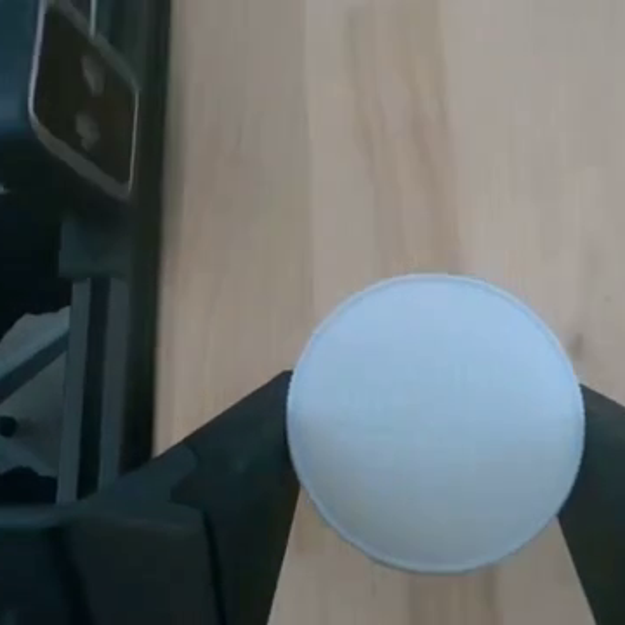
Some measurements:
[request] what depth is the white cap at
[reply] About 87 mm.
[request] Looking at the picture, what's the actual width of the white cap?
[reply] About 45 mm.
